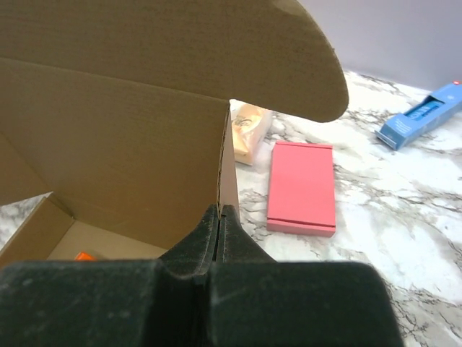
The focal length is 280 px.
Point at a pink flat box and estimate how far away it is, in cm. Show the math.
Location: (302, 186)
Edge pixels: (269, 186), (334, 191)
Size in the image = sqrt((334 - 269)^2 + (191 - 186)^2) = 65 px
Real size ≈ 8.2 cm
Distance = focal length * real size / size in the image = 280 * 8.2 / 65 = 35.3 cm
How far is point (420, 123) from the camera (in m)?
0.40
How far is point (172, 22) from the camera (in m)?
0.11
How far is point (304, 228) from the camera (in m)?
0.34
